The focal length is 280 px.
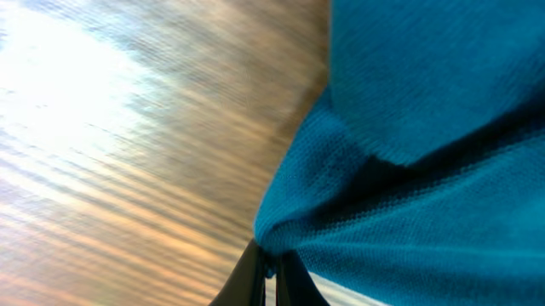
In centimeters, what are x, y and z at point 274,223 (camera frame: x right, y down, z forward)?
(0.0, 2.1, 8.3)

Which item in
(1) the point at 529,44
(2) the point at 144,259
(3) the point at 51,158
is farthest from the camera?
(2) the point at 144,259

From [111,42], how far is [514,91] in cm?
9.2

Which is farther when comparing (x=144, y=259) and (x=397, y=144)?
(x=144, y=259)

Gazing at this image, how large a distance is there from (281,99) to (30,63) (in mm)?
61

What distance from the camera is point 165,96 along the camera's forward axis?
0.070m

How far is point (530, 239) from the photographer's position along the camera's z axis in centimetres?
8.7

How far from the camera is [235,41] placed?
6.2 cm

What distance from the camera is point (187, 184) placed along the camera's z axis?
86 mm

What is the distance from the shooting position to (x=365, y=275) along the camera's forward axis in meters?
0.100

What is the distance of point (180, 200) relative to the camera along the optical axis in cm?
9.0

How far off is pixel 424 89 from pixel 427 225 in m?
0.045

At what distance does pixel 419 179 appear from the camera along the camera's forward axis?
75 mm

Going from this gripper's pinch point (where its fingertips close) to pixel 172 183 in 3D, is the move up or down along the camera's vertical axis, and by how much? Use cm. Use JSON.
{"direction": "up", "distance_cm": 2.4}

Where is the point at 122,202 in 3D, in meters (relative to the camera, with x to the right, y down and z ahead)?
(-0.050, 0.016, 0.091)

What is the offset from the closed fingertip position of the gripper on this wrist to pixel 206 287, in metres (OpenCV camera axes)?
(-0.027, 0.024, 0.022)

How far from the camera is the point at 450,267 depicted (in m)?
0.098

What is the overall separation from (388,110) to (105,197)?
0.089m

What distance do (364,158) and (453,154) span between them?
2.3 cm

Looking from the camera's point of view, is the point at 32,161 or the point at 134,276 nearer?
the point at 32,161

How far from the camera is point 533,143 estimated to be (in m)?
0.067

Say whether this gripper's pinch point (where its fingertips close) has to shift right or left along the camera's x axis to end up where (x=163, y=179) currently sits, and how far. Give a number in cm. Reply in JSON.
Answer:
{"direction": "left", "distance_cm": 3.3}

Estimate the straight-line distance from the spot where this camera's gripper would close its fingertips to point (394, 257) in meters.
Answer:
0.043

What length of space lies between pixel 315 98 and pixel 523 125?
0.167 feet

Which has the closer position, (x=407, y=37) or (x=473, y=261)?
(x=407, y=37)

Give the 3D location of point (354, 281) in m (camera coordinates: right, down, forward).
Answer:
(0.030, 0.047, 0.101)

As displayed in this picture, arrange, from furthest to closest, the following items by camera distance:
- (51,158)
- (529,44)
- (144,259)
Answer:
1. (144,259)
2. (51,158)
3. (529,44)
